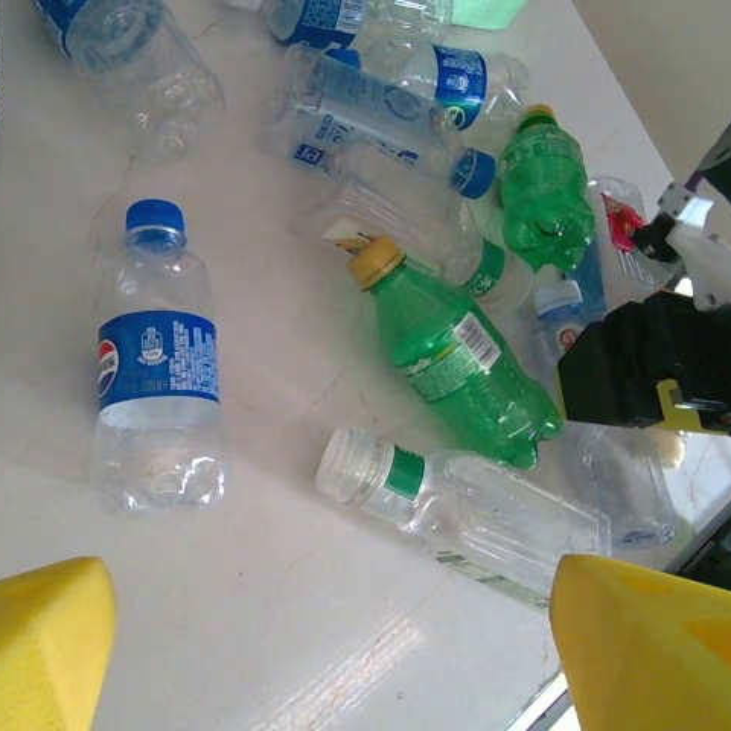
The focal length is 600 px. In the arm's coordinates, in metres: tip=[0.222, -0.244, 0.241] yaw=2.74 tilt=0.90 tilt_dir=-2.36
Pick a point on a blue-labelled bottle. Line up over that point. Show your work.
Blue-labelled bottle: pixel (157, 373)
Where the gripper would land: (129, 591)
Error right in the image ≈ -0.006 m (measured in the arm's xy plane; from this camera angle, the point appears right of the landing spot)
Error up in the image ≈ 0.090 m
Image right, in the arm's axes = (cos(yaw), sin(yaw)) = (cos(2.74), sin(2.74)) = (-0.920, 0.391)
Image up, in the arm's axes = (-sin(yaw), cos(yaw)) = (-0.391, -0.920)
Move = error right × image right + error up × image up = -0.006 × (-0.920, 0.391) + 0.090 × (-0.391, -0.920) = (-0.030, -0.085) m
Goal = tip + move = (0.222, -0.244) + (-0.030, -0.085) = (0.192, -0.329) m
Distance to move = √((-0.030)² + (-0.085)²) = 0.090 m
Already lined up (within 0.02 m)? 0.090 ≥ 0.02, so no
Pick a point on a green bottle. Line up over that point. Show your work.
Green bottle: pixel (459, 358)
Where the gripper would land: (129, 591)
Error right in the image ≈ 0.157 m
Error up in the image ≈ 0.120 m
Image right, in the arm's axes = (cos(yaw), sin(yaw)) = (cos(2.74), sin(2.74)) = (-0.920, 0.391)
Image up, in the arm's axes = (-sin(yaw), cos(yaw)) = (-0.391, -0.920)
Move = error right × image right + error up × image up = 0.157 × (-0.920, 0.391) + 0.120 × (-0.391, -0.920) = (-0.191, -0.049) m
Goal = tip + move = (0.222, -0.244) + (-0.191, -0.049) = (0.031, -0.293) m
Distance to move = √((-0.191)² + (-0.049)²) = 0.197 m
Already lined up (within 0.02 m)? 0.197 ≥ 0.02, so no
